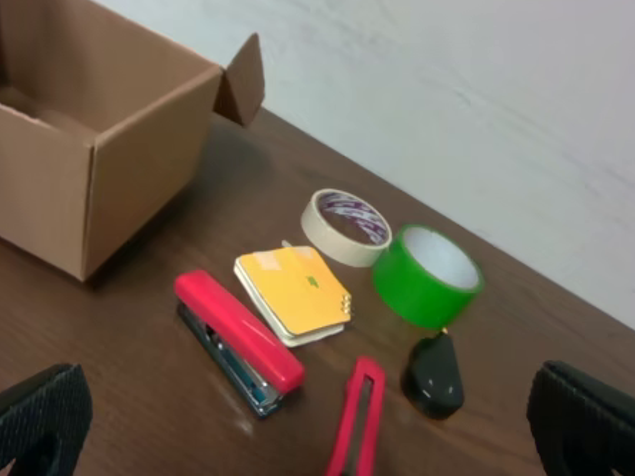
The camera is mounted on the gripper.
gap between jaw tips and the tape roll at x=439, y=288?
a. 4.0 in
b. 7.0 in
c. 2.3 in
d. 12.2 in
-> d. 12.2 in
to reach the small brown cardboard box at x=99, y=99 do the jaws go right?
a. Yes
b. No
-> b. No
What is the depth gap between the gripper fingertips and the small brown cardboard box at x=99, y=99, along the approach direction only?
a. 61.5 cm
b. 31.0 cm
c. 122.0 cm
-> b. 31.0 cm
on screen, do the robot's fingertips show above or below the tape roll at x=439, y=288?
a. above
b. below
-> b. below
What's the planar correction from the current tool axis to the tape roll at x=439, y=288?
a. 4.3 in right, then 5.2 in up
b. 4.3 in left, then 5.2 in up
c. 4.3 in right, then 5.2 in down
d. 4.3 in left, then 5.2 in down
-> c. 4.3 in right, then 5.2 in down
